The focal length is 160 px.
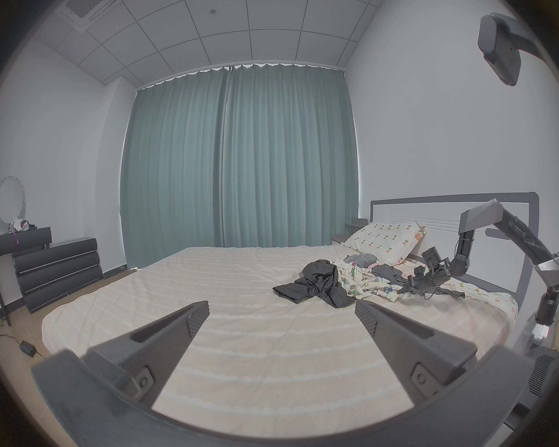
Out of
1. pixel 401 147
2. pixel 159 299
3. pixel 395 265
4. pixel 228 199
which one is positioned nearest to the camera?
pixel 159 299

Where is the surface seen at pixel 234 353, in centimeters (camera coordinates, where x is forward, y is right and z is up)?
(32.1, -11.6, -33.4)

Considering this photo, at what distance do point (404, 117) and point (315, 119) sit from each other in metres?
1.090

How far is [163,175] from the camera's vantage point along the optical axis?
1696 mm

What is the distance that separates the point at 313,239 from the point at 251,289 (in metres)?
1.279

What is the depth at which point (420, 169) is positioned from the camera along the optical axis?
85.9 cm

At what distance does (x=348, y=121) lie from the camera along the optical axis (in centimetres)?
174.5

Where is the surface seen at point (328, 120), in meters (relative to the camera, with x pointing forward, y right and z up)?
(1.738, 0.628, 1.327)

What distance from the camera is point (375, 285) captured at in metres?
0.592

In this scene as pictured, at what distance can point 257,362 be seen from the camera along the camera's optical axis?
29.9 cm

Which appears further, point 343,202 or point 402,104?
point 343,202

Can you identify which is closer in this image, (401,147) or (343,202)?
(401,147)

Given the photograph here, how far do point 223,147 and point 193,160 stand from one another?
1.360ft

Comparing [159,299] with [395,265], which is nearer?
[159,299]

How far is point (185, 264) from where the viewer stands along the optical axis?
3.253ft

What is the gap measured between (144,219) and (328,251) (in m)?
2.348

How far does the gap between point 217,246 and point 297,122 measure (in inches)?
70.63

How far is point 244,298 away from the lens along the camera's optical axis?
600mm

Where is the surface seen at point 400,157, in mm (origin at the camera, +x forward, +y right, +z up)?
(1051, 1022, 561)

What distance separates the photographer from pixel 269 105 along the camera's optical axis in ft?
5.546

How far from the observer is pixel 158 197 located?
171.8cm

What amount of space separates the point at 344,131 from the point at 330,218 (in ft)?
3.805

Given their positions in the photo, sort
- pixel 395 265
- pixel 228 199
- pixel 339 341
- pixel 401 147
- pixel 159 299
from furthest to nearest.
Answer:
pixel 228 199
pixel 401 147
pixel 395 265
pixel 159 299
pixel 339 341
